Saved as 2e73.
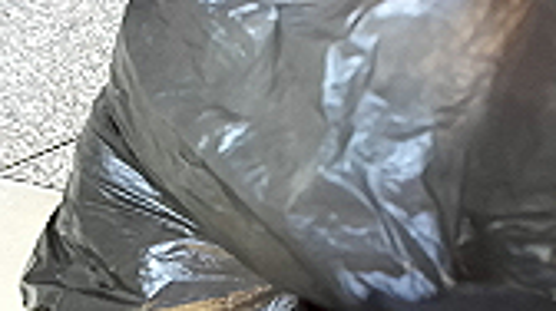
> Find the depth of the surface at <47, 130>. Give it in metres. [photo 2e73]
The surface at <47, 130> sits about 0.628 meters away.
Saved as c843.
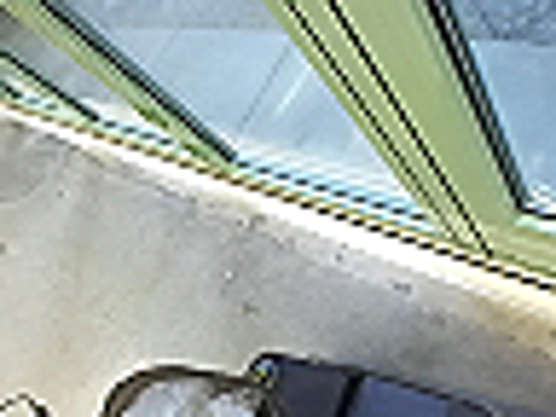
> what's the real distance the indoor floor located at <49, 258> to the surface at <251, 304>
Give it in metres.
They're about 1.085 meters apart.
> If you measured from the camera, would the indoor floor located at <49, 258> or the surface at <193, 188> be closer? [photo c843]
I'd say the surface at <193, 188>.
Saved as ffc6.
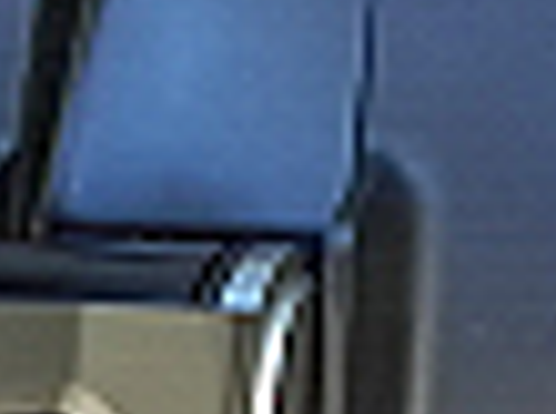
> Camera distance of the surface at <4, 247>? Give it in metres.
0.417 meters, roughly.
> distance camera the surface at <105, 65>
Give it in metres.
0.536 meters from the camera.
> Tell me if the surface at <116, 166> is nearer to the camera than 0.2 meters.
no
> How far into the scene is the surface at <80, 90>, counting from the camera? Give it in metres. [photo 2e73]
Roughly 0.659 meters from the viewpoint.
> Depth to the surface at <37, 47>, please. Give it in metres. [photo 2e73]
0.631 meters from the camera.
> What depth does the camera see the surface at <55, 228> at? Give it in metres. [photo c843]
Somewhere near 2.200 meters.
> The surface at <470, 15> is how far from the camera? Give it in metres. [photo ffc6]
It's roughly 0.434 meters from the lens.
